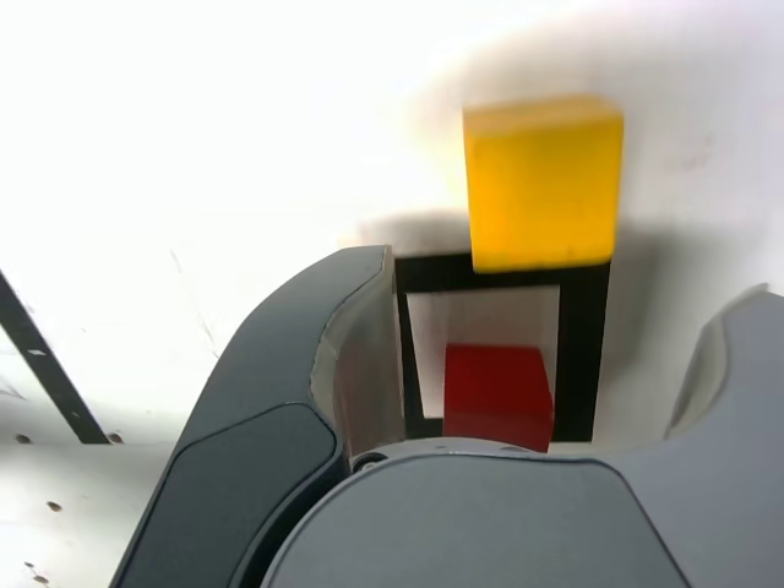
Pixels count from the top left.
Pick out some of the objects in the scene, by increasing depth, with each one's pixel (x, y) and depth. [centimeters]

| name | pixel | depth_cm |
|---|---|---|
| yellow cube | [543, 178] | 12.8 |
| red cube | [496, 393] | 18.0 |

